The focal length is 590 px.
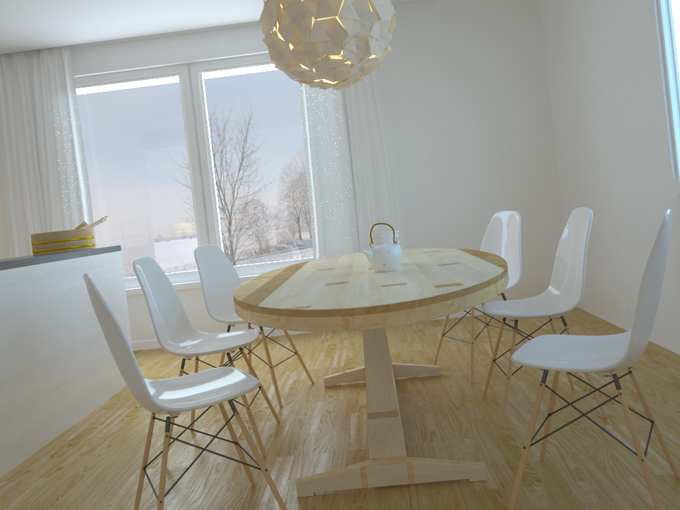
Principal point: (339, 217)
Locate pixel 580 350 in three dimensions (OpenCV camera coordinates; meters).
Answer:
(0.81, 0.44, 1.97)

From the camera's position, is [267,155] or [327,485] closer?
[327,485]

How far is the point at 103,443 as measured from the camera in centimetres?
291

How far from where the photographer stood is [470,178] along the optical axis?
16.5 feet

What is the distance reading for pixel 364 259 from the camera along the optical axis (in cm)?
326

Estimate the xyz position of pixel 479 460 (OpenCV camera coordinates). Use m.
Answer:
(0.53, 0.93, 2.24)

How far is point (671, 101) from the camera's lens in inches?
119

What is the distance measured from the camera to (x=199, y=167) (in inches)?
206

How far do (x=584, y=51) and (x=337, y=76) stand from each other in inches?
91.9

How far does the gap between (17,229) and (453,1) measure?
14.0 feet

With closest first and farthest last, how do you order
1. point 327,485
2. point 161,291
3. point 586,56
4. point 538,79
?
point 327,485, point 161,291, point 586,56, point 538,79

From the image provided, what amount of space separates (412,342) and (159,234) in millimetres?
2471

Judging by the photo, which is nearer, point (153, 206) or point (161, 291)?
point (161, 291)

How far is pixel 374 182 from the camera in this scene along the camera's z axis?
4.97 m

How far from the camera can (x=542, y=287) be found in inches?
197

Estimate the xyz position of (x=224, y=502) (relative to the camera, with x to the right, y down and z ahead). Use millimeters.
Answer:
(-422, 1035, 2139)

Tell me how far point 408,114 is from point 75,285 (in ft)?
9.72

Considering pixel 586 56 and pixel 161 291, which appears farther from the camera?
pixel 586 56

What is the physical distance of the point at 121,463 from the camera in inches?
103

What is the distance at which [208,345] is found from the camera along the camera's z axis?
278 centimetres

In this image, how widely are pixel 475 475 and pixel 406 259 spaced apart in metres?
1.14

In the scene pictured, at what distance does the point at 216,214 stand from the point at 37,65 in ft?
6.65

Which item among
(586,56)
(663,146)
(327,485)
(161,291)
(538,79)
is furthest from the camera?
(538,79)
